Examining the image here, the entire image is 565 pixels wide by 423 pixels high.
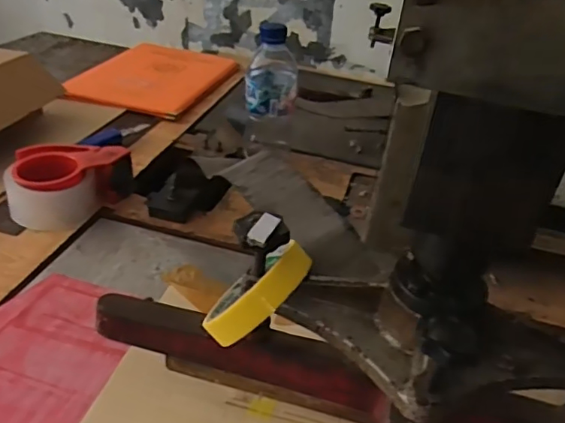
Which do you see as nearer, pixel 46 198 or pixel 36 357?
pixel 36 357

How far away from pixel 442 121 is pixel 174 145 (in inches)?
25.79

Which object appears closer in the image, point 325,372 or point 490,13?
point 490,13

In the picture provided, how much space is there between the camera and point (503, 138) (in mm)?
265

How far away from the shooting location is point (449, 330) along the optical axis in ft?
0.95

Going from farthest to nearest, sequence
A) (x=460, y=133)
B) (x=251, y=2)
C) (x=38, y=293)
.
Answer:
(x=251, y=2)
(x=38, y=293)
(x=460, y=133)

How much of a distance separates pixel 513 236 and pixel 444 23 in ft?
0.41

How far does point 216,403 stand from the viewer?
1.498 feet

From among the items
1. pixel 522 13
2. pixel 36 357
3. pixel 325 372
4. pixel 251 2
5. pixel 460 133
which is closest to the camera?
pixel 522 13

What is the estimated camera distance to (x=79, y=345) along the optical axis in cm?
49.6

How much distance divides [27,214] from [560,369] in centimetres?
57.1

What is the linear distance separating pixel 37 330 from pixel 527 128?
453 mm

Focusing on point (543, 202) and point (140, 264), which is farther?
point (140, 264)

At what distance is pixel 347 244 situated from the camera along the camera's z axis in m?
0.44

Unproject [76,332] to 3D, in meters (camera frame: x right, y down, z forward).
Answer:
(-0.196, 0.116, 0.510)

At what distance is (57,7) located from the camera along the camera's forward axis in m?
1.95

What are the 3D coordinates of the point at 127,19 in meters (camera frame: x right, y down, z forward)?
(-0.543, -0.674, 1.874)

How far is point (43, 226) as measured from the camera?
2.100ft

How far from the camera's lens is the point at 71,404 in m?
0.44

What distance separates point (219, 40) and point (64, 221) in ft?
4.38

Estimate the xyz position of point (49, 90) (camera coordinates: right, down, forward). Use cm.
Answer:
(-36.4, -19.0, 84.0)

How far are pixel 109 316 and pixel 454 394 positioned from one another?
0.27m

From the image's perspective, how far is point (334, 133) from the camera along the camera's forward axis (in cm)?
92.5
